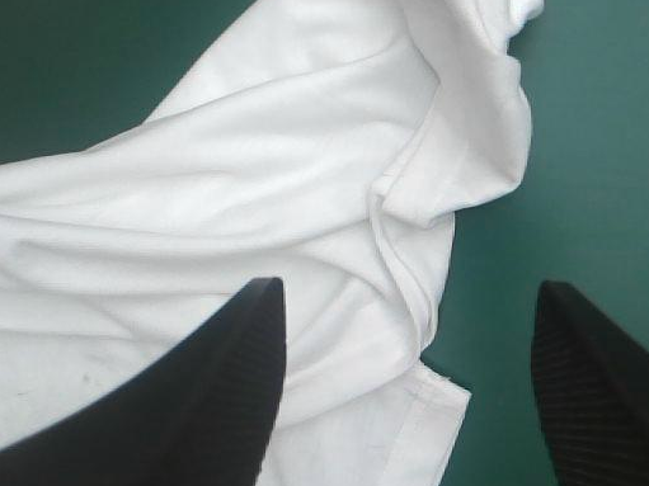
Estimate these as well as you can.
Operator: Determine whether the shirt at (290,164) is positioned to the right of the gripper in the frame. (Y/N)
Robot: N
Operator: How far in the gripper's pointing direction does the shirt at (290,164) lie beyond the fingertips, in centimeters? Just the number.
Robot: 17.9
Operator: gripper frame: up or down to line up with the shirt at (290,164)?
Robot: down
